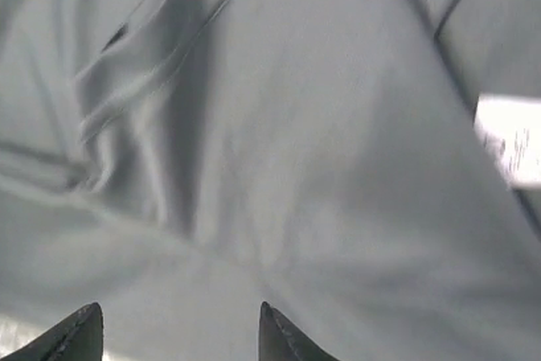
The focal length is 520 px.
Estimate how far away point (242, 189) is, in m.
0.209
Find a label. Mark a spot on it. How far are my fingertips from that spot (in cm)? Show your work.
Where the fingertips would meet: pixel (178, 317), depth: about 14.9 cm
Label: pixel (537, 139), depth: about 14.9 cm
Ahead = object depth - fingertip depth = 14.9 - 14.9 = 0.0 cm
Right of the fingertips: about 10.4 cm
Down from the fingertips: about -5.1 cm
Total distance = sqrt(ahead^2 + right^2 + down^2) = sqrt(0.0^2 + 10.4^2 + (-5.1)^2) = 11.6 cm
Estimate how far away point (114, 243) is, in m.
0.262
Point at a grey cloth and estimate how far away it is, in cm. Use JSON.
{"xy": [179, 132], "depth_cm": 21.5}
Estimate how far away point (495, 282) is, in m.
0.170
